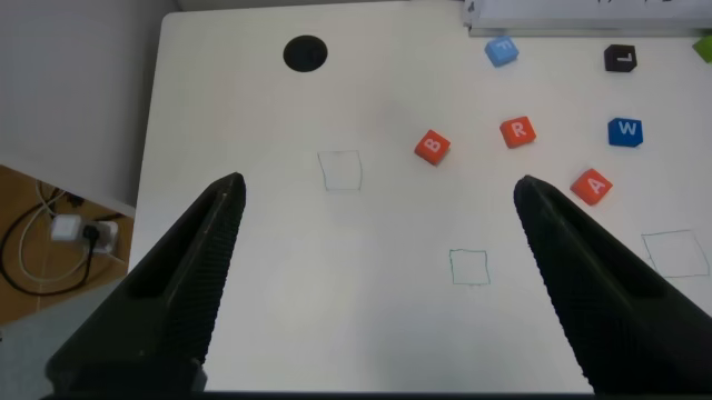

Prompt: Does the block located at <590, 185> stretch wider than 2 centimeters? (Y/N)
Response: Y

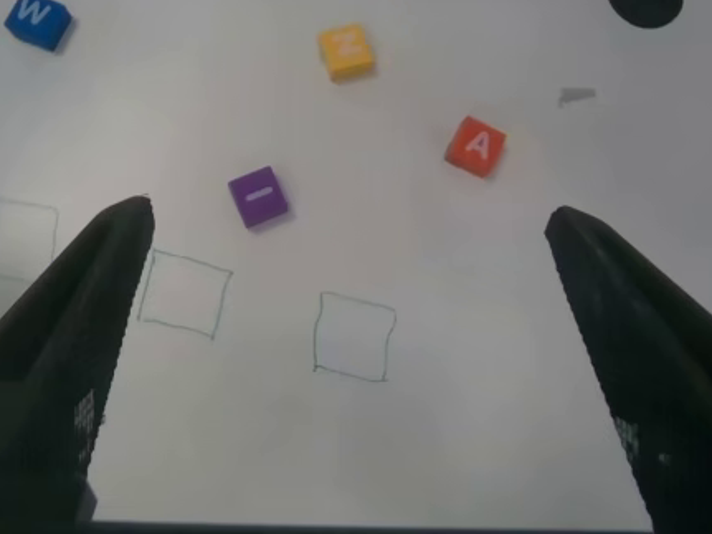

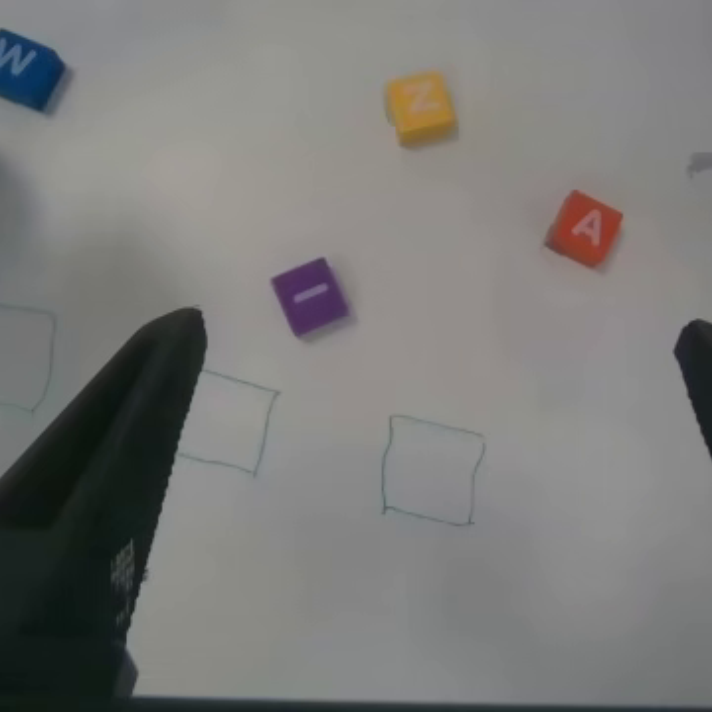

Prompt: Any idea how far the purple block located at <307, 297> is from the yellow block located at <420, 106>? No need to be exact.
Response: 12 centimeters

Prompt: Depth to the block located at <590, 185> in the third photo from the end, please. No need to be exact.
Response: 40 centimeters

